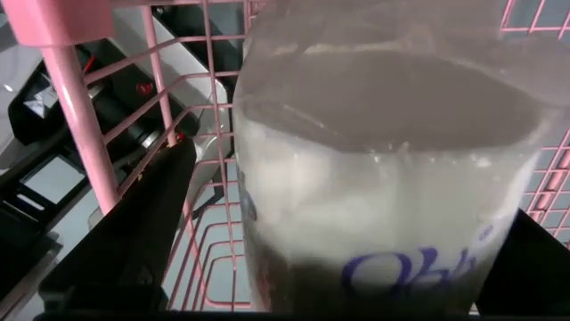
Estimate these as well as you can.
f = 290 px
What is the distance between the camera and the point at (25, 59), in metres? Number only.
0.542

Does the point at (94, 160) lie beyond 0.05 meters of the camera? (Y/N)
Y.

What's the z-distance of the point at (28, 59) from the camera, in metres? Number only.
0.543

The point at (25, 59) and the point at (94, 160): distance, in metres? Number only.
0.631

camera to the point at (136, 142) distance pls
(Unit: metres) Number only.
0.658

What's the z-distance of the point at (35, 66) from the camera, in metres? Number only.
0.551

